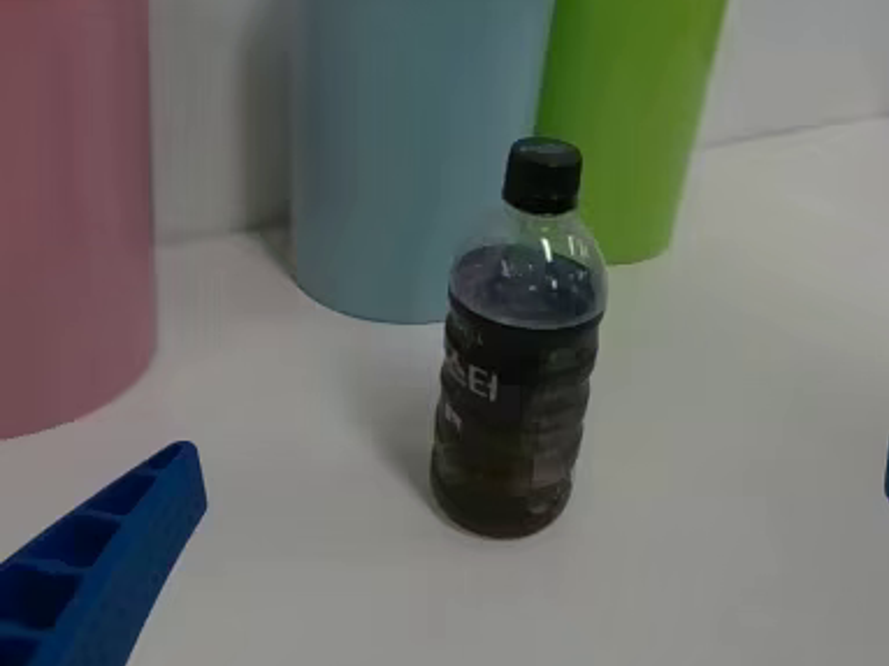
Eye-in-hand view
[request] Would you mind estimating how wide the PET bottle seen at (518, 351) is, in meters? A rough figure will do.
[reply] About 0.07 meters across.
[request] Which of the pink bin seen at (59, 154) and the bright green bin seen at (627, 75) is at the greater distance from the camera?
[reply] The bright green bin sits farther back.
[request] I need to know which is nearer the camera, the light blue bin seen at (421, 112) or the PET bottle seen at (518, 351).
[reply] Going with the PET bottle.
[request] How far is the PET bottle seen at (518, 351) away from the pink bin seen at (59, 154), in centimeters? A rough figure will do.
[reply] My estimate is 22 centimeters.
